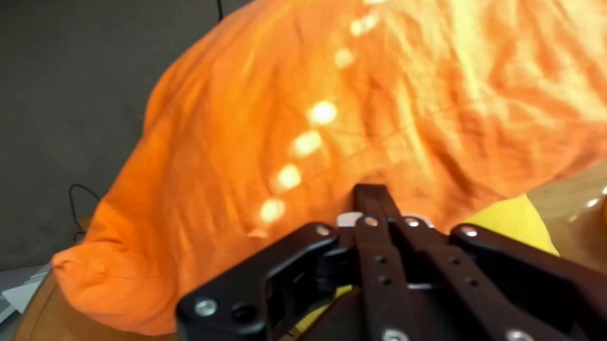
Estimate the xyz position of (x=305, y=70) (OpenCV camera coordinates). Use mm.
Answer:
(0, -50, 170)

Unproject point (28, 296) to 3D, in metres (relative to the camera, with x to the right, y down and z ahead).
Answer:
(-0.833, 0.375, 1.045)

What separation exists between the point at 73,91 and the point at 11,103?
15.49 inches

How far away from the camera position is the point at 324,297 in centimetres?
12.2

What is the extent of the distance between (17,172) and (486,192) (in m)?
2.398

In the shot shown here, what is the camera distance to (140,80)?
141.6cm

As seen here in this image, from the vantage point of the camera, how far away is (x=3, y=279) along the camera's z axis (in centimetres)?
242.5

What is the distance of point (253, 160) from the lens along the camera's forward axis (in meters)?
0.176

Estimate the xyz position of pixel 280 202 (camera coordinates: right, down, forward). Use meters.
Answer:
(-0.013, 0.015, 0.171)

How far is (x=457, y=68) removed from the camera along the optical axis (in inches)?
6.18

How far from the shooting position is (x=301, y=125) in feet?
0.556

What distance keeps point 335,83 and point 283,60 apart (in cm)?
2.9

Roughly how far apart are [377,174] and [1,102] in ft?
7.002

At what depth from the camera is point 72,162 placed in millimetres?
1754

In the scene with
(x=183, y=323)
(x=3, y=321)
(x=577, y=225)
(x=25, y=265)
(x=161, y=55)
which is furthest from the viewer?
(x=25, y=265)

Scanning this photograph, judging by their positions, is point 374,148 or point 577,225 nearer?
point 374,148

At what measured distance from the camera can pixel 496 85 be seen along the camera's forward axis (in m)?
0.156

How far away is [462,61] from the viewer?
157 millimetres

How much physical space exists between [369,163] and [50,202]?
2.336 metres

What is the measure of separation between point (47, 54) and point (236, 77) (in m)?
1.711

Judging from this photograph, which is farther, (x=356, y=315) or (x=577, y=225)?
(x=577, y=225)

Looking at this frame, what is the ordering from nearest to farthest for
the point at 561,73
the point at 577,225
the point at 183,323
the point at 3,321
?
the point at 183,323 < the point at 561,73 < the point at 577,225 < the point at 3,321

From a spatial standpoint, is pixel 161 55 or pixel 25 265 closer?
pixel 161 55
